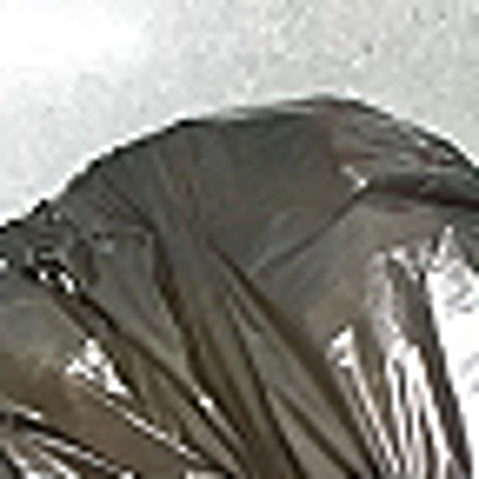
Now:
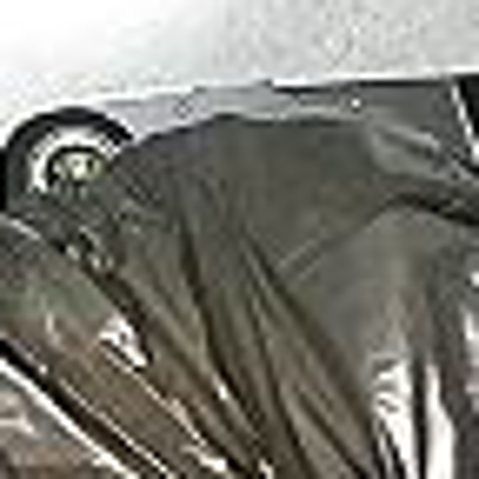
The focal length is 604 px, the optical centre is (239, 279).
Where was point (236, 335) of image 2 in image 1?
moved
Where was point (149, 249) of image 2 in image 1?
moved
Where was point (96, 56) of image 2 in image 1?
hidden
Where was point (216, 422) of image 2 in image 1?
moved
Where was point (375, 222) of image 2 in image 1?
moved
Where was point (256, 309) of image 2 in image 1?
moved
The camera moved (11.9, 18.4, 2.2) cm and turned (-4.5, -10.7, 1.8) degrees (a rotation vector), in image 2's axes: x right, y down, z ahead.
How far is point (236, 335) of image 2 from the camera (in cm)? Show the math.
Match in image 1: it moved, so can't triangulate
Depth by eye ≈ 13.3 cm
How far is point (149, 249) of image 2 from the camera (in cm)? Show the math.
Match in image 1: it moved, so can't triangulate
Depth by eye ≈ 15.5 cm
